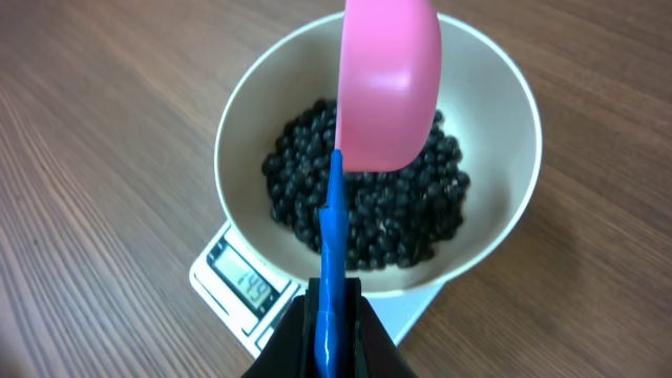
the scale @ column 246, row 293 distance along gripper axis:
4.8 in
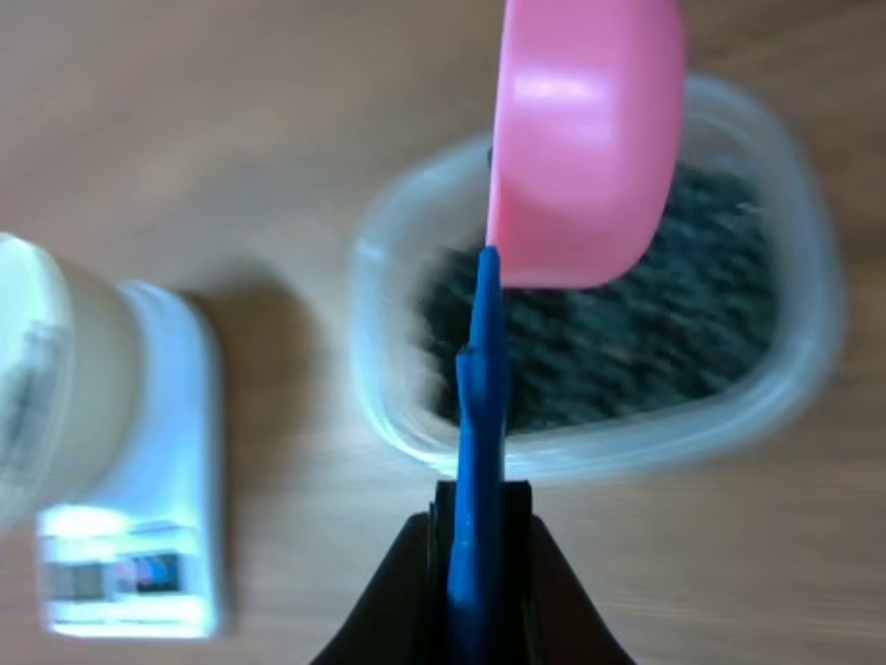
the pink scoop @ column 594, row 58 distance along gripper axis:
2.2 in
